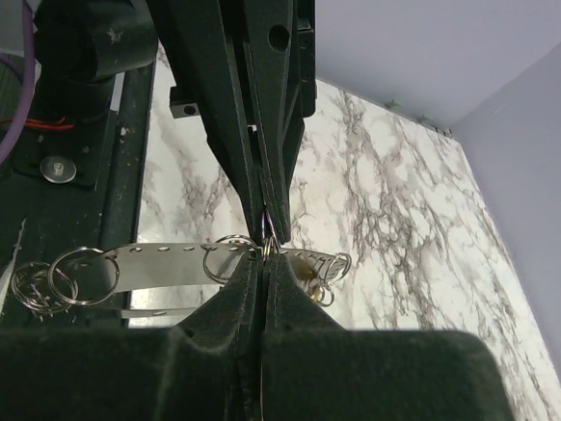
Where along the depth axis is the surface at (495, 261), counting from the camera in m? Round it. Answer in a sentence.
Answer:
The depth is 0.71 meters.
The surface at (430, 50) is further than the surface at (41, 103) by how much in m? Round it. Tell me briefly.
Answer:
Something like 0.37 meters.
Which one is less deep in the scene, the surface at (543, 48) or the surface at (94, 0)? Answer in a sentence.
Answer:
It's the surface at (94, 0).
The surface at (94, 0) is how far from the surface at (41, 103) in m? Round it. Tell me briefly.
Answer:
Close to 0.13 meters.
Between the surface at (341, 360) and the surface at (404, 249), which is at greater depth? Answer in a sentence.
Answer:
It's the surface at (404, 249).
Now find how far the surface at (404, 249) is from the surface at (543, 48). (Unit: m) Round it. Answer in a sentence.
Answer:
My estimate is 0.55 meters.
